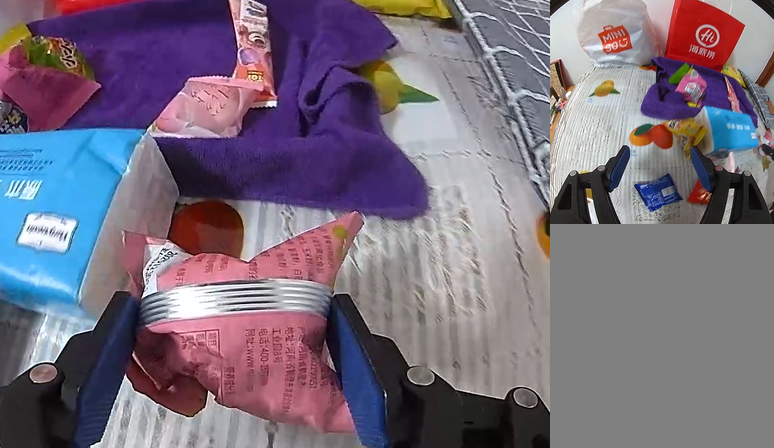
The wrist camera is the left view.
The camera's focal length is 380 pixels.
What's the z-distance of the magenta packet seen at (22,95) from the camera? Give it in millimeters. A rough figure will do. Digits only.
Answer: 217
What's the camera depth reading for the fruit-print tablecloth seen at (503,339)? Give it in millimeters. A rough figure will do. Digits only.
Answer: 148
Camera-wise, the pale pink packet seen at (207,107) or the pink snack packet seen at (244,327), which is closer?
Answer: pink snack packet
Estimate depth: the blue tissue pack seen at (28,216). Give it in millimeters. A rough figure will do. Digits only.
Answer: 132
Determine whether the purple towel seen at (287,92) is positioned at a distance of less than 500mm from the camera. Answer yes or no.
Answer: yes
